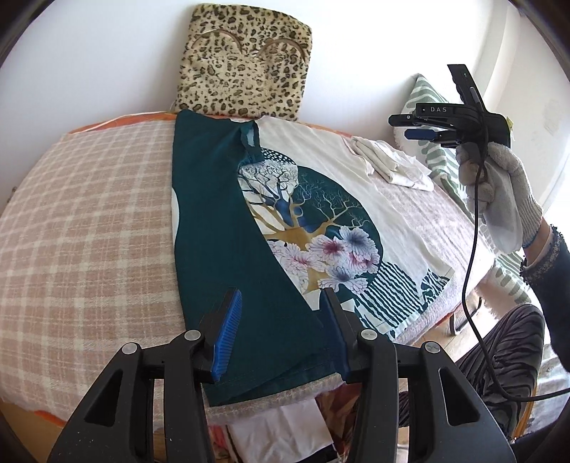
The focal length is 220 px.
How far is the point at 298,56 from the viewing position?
462mm

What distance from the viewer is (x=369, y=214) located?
0.326 m

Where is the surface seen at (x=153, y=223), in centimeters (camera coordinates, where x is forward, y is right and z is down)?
(20.7, -13.9, -1.3)

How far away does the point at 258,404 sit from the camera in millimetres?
122

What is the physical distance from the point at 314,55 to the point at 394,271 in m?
0.692

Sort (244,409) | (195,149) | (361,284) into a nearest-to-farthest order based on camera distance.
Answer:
(244,409), (361,284), (195,149)

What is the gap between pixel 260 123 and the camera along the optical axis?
0.495 meters

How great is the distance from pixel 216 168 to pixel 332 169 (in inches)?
8.97

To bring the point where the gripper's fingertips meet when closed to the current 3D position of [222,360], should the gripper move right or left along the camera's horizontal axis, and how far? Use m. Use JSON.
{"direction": "left", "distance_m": 0.022}

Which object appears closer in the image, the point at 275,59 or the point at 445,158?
the point at 275,59

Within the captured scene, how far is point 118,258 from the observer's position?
16.6 centimetres

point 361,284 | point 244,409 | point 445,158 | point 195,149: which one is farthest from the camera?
point 445,158

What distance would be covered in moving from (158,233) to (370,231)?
27.1 centimetres

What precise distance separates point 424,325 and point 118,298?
327 mm

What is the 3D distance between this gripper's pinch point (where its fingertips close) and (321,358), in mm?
77

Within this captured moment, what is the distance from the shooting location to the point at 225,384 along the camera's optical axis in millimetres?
118

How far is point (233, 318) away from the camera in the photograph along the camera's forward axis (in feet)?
0.301

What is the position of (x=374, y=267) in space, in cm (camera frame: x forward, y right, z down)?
(24.6, 11.3, 3.9)

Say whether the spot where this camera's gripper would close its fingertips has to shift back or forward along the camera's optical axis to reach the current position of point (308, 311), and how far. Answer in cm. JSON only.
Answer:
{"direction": "forward", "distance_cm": 4.7}

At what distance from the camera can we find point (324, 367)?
152 mm

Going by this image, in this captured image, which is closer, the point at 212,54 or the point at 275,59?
the point at 212,54

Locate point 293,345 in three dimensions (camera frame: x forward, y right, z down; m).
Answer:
(0.156, 0.010, 0.086)

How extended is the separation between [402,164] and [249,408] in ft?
1.844

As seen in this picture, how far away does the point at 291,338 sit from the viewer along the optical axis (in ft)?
0.524

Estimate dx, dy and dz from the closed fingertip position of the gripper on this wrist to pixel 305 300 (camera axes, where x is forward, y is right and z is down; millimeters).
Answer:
(62, 23, 25)

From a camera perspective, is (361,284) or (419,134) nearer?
(361,284)

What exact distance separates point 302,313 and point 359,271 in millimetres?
98
